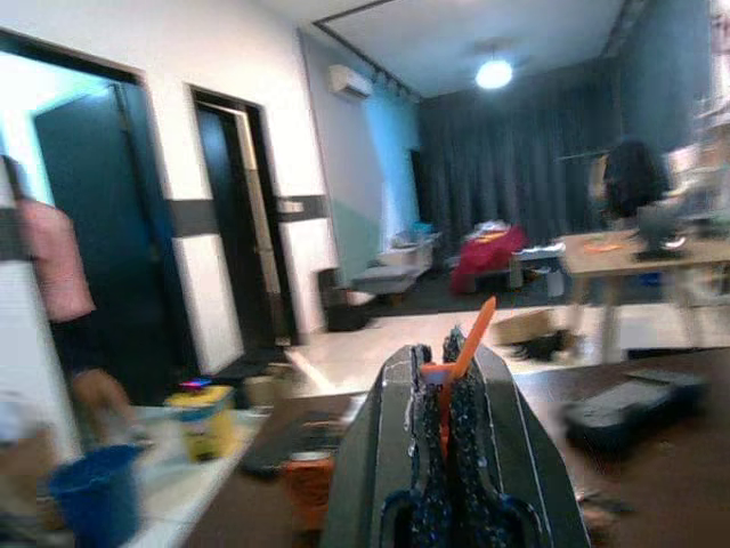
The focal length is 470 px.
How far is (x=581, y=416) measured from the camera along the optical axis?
1.884 feet

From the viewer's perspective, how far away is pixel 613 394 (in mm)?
616

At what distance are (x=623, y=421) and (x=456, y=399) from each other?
576 millimetres

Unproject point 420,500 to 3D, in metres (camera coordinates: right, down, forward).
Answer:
(0.008, 0.034, 0.070)

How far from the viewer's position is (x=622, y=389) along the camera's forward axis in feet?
2.037

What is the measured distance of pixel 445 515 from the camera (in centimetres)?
6.9

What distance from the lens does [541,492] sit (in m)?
0.065

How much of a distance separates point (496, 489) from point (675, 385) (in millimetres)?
662

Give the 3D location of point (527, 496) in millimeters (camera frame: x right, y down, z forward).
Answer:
(22, 31, 65)

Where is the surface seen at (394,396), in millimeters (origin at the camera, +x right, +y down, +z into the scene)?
(4, 22, 84)

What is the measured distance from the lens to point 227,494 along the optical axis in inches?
22.60

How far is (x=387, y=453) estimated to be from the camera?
7.5cm

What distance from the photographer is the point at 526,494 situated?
65 mm

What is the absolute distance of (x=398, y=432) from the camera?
78 millimetres
